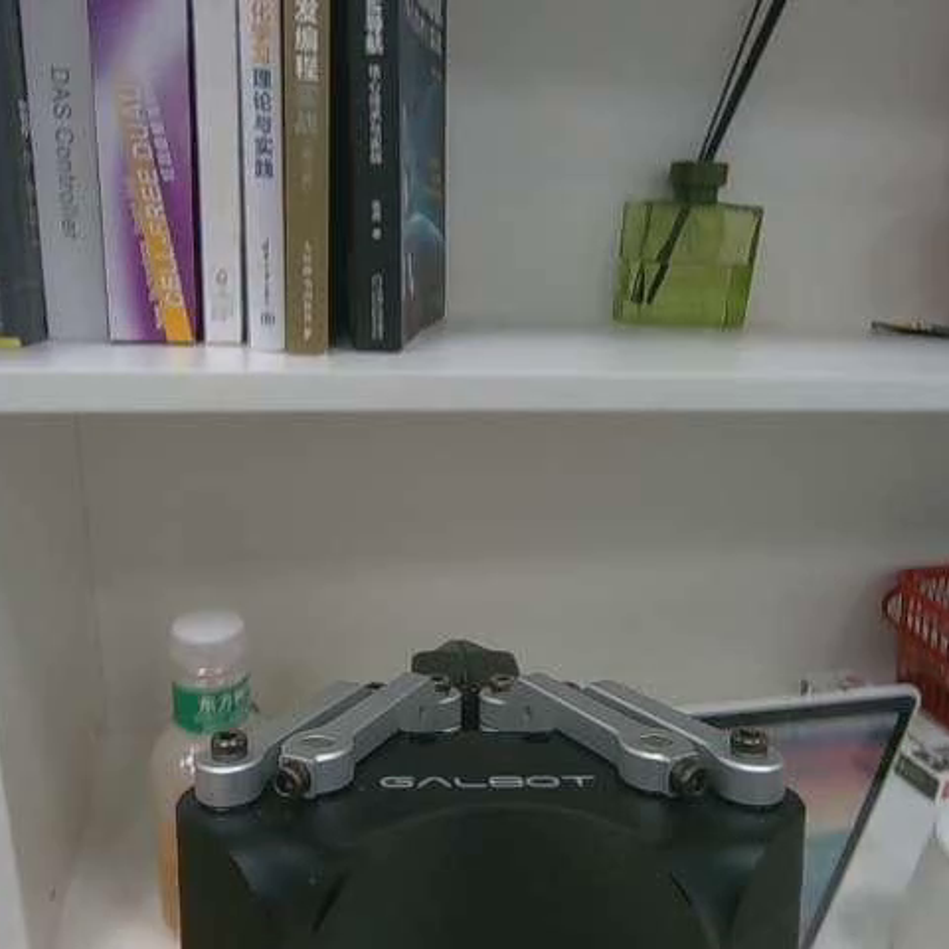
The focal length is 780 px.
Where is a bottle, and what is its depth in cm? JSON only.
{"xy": [689, 248], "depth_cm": 56.6}
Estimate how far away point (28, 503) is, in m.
0.42
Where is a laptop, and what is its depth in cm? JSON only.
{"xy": [839, 740], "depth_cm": 35.9}
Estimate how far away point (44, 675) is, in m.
0.45
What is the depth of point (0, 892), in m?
0.38
